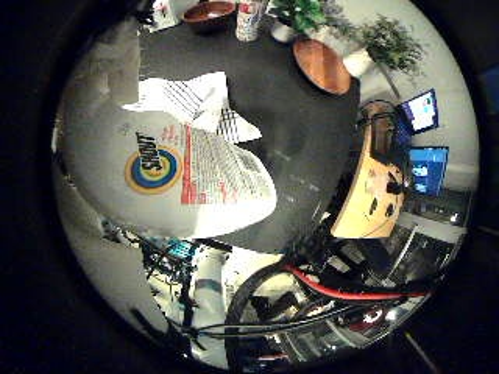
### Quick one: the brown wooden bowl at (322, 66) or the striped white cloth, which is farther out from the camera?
The brown wooden bowl

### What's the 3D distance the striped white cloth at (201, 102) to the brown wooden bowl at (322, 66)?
411 mm

